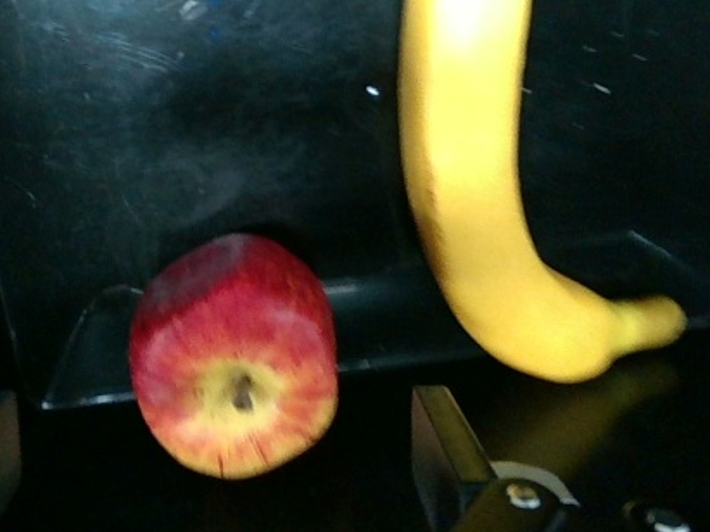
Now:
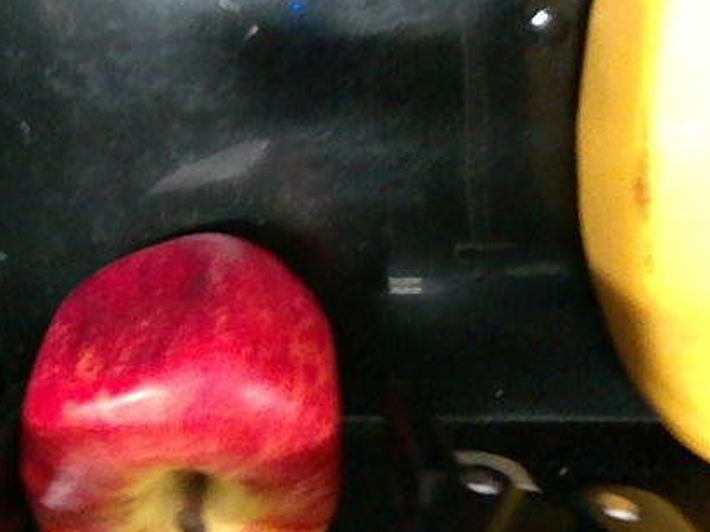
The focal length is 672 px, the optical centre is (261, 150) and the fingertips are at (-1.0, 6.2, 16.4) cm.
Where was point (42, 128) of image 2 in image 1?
[44, 195]
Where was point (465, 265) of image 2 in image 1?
[352, 270]
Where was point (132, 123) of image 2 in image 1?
[108, 185]
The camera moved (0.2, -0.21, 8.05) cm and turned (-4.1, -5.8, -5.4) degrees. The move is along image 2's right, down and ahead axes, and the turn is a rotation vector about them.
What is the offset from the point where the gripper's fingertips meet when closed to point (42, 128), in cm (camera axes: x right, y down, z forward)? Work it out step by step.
In image 1: (44, 195)
Lens distortion: small
With the camera's turn undone = (44, 195) rotated by (4.1, 5.8, 5.4) degrees = (116, 129)
Disparity in x = 116 - 42 = 74 px
Pixels from centre = 116 - 261 = -145 px
Depth = (focal length * move right - pixels from centre * move ahead) / disparity = (672 * 0.2 - (-145) * 8.05) / 74 = (134.4 - (-1167.25)) / 74 = 1301.65 / 74 = 17.6 cm
Right of the camera = (x - centre x) * depth / focal length = (42 - 261) * 17.6 / 672 = -5.7 cm
Down from the camera = (y - centre y) * depth / focal length = (128 - 150) * 17.6 / 672 = -0.6 cm
Offset = (right, down, depth) - fingertips = (-5.7, -0.6, 17.6) - (-1.0, 6.2, 16.4) = (-4.7, -6.8, 1.2) cm
Is that point where the fingertips would close? no
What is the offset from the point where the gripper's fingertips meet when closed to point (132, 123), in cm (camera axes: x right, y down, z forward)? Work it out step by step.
In image 1: (108, 185)
Lens distortion: small
With the camera's turn undone = (108, 185) rotated by (4.1, 5.8, 5.4) degrees = (178, 126)
Disparity in x = 178 - 132 = 46 px
Pixels from centre = 178 - 261 = -83 px
Depth = (focal length * move right - pixels from centre * move ahead) / disparity = (672 * 0.2 - (-83) * 8.05) / 46 = (134.4 - (-668.15)) / 46 = 802.55 / 46 = 17.4 cm
Right of the camera = (x - centre x) * depth / focal length = (132 - 261) * 17.4 / 672 = -3.3 cm
Down from the camera = (y - centre y) * depth / focal length = (123 - 150) * 17.4 / 672 = -0.7 cm
Offset = (right, down, depth) - fingertips = (-3.3, -0.7, 17.4) - (-1.0, 6.2, 16.4) = (-2.3, -6.9, 1.0) cm
Is that point where the fingertips would close? no
